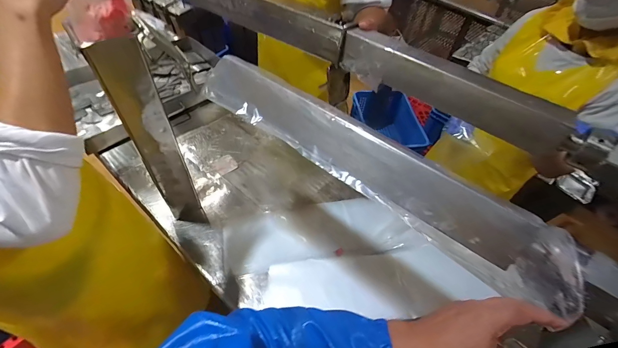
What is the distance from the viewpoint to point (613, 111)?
733 mm

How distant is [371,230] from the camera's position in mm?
978

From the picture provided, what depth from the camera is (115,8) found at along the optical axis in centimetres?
51.5

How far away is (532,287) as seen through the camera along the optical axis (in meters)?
0.41

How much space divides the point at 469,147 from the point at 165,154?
0.87 m

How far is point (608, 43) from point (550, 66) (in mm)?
111

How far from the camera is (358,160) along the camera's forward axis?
0.49 metres

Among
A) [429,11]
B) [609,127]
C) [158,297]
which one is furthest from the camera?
[429,11]

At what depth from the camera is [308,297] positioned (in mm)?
873

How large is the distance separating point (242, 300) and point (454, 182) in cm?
67.7

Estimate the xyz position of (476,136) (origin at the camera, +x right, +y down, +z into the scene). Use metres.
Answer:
(0.507, -0.114, 0.911)

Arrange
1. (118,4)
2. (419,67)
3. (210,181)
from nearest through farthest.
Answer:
(118,4) < (419,67) < (210,181)

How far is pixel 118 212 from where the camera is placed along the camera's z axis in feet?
2.59

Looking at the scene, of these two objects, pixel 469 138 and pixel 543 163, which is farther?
pixel 469 138

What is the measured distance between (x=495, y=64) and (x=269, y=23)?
28.96 inches

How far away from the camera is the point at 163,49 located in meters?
0.62

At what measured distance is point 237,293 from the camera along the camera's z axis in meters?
0.86

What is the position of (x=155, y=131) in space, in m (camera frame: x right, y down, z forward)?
(-0.365, -0.100, 0.714)

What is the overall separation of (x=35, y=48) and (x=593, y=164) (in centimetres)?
85.7

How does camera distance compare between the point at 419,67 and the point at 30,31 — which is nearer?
the point at 30,31

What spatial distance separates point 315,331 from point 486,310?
0.20 meters

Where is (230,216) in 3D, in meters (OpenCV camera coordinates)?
(-0.267, 0.142, 1.016)
